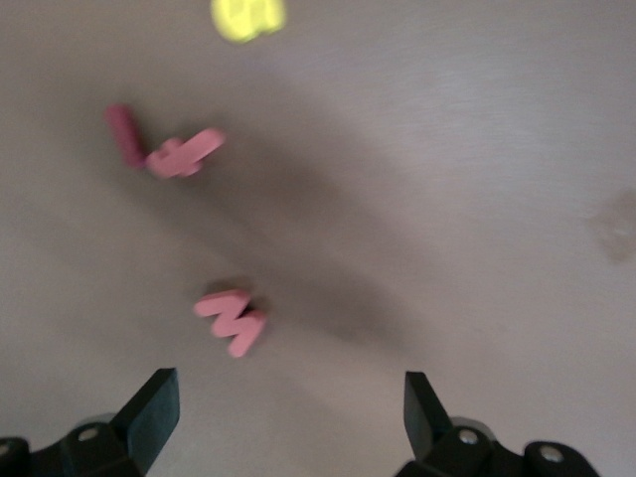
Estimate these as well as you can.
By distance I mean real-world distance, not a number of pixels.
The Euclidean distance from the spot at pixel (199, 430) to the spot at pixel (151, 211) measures 131 mm.
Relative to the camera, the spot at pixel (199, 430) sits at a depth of 223 mm.
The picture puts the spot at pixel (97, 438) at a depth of 104 mm.
